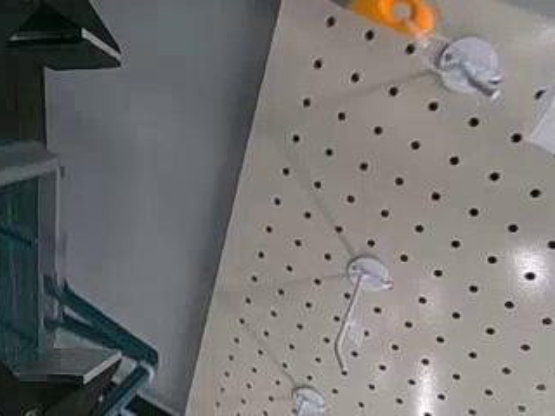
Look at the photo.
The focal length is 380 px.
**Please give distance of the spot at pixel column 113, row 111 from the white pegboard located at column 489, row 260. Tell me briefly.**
~0.371 m

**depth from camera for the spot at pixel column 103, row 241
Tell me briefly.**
Somewhere near 0.475 m.

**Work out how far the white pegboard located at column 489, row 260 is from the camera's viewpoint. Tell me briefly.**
Roughly 0.269 m.

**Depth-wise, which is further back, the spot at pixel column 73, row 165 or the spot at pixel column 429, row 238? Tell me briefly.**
The spot at pixel column 73, row 165 sits farther back.

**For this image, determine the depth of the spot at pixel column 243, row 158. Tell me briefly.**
Depth: 0.322 m.

